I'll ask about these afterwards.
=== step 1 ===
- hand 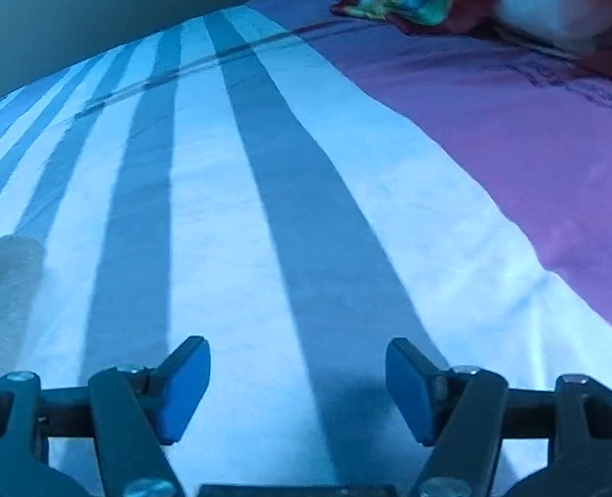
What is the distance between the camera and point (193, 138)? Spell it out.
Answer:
Forty centimetres.
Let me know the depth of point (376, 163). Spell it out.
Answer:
Twenty-nine centimetres.
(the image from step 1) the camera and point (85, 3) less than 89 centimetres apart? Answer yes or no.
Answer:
No.
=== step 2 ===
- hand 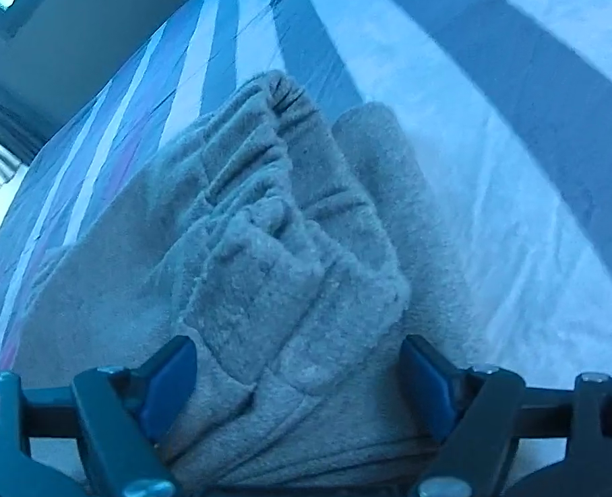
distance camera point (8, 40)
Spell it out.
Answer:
One hundred sixty-two centimetres.
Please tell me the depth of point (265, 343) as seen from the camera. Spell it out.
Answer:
Fourteen centimetres.
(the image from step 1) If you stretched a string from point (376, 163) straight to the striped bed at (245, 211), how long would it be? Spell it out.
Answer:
Eight centimetres.
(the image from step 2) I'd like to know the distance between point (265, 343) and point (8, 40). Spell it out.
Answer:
Two hundred seven centimetres.
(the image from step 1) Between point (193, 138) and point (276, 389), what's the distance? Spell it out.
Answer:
Twenty-eight centimetres.
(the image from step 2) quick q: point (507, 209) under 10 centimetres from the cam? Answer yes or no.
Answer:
No.
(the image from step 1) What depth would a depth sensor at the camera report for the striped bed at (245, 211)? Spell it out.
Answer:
Twenty-nine centimetres.
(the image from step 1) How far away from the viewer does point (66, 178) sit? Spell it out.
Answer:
Forty-one centimetres.
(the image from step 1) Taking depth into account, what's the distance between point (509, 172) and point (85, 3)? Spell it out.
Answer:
One hundred eighty-seven centimetres.
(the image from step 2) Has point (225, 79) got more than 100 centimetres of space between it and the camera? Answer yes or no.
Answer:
No.
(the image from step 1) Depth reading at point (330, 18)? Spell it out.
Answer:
Seventy-one centimetres.
